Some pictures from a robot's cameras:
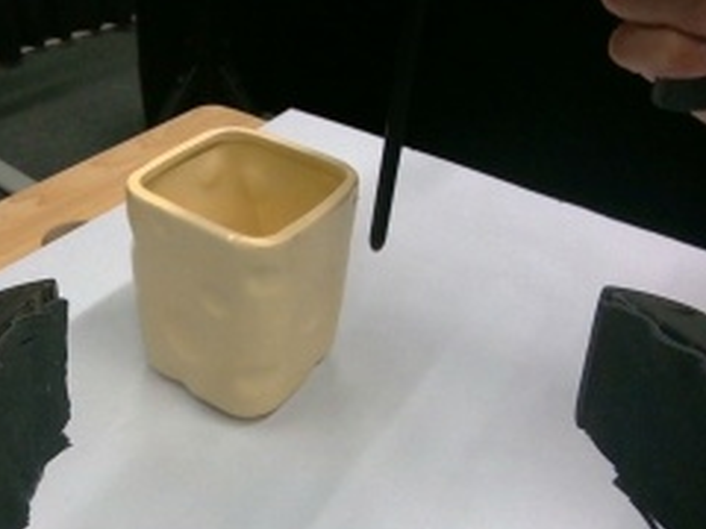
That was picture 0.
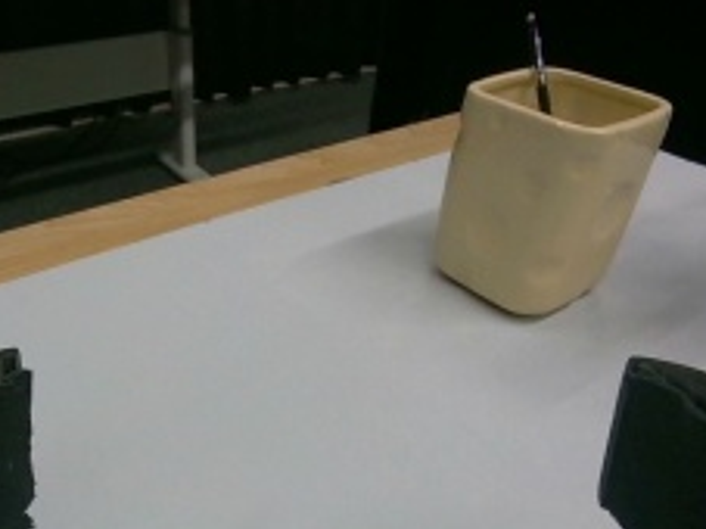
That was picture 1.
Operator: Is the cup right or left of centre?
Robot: Right.
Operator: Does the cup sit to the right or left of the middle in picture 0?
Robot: Left.
